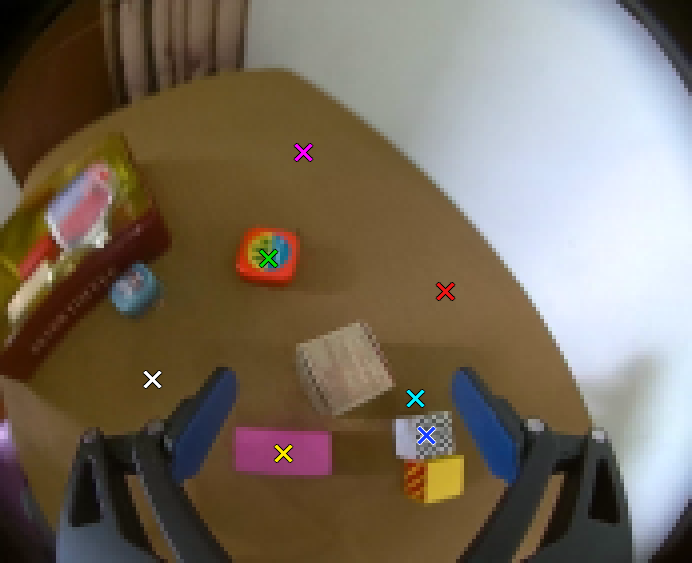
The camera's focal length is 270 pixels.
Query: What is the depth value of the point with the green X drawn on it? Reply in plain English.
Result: Looks like 19.7cm.
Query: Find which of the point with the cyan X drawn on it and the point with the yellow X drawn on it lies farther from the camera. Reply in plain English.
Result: My answer is the point with the cyan X drawn on it.
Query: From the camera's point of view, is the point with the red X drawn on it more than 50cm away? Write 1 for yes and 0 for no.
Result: 0
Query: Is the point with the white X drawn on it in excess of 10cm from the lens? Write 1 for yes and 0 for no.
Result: 1
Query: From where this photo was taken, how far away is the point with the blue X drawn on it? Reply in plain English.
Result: About 15.2cm.
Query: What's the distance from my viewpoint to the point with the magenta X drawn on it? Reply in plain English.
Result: Estimated at 28.6cm.
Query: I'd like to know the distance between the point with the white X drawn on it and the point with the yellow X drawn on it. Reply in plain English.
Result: Looks like 11.1cm.
